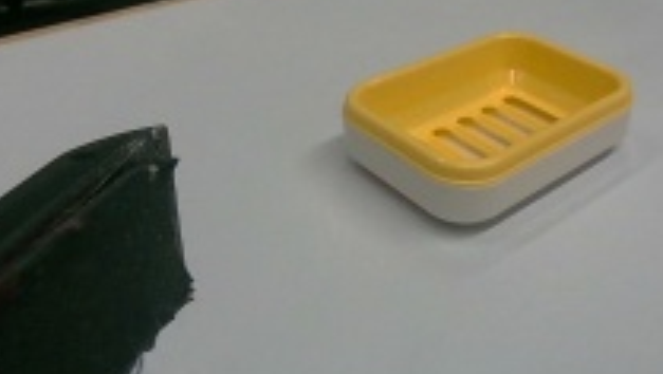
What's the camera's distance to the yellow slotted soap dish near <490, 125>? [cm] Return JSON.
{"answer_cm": 34.7}
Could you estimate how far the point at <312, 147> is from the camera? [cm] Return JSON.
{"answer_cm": 36.0}
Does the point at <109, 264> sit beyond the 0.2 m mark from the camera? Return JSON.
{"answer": false}
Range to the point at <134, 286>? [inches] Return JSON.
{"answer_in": 3.4}
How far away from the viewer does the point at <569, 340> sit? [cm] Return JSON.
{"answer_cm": 24.6}
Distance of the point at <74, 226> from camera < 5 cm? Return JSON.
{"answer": false}
